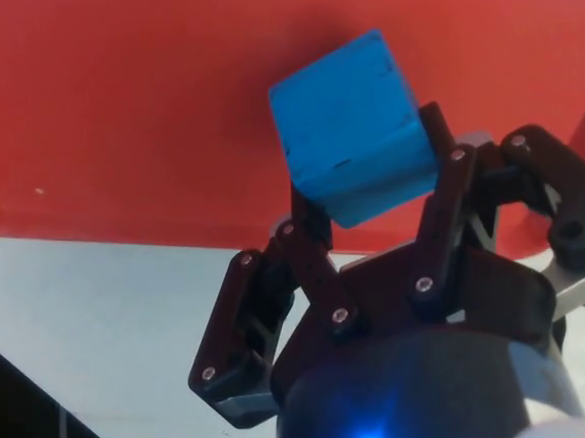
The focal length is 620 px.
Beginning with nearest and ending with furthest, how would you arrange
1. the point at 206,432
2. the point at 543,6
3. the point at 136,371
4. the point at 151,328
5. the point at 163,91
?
the point at 543,6 → the point at 163,91 → the point at 151,328 → the point at 136,371 → the point at 206,432

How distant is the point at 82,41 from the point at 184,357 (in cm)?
28.7

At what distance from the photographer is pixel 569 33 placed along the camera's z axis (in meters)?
0.29

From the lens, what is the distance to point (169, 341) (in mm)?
479

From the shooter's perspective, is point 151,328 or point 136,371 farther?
point 136,371

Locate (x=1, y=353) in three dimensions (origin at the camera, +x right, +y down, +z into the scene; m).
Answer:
(-0.227, 0.105, 0.483)

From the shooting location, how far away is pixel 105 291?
427 mm

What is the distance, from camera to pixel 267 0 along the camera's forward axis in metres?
0.27

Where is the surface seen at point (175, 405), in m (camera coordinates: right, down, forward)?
(-0.107, 0.171, 0.560)

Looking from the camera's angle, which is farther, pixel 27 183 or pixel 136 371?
pixel 136 371

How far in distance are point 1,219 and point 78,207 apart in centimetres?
4.3

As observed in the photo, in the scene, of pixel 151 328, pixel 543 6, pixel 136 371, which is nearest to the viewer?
pixel 543 6

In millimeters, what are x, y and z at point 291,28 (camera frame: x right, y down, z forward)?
(0, -85, 282)

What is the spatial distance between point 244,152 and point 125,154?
6.4cm

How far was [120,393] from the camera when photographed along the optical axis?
1.769 feet

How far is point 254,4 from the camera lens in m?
0.27

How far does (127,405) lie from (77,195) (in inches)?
10.77

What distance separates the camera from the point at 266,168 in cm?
34.3

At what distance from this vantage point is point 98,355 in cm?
49.0

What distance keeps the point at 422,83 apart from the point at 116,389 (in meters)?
0.38

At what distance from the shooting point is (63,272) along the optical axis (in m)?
0.41

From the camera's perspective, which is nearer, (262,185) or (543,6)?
(543,6)

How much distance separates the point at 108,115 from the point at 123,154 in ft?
0.09
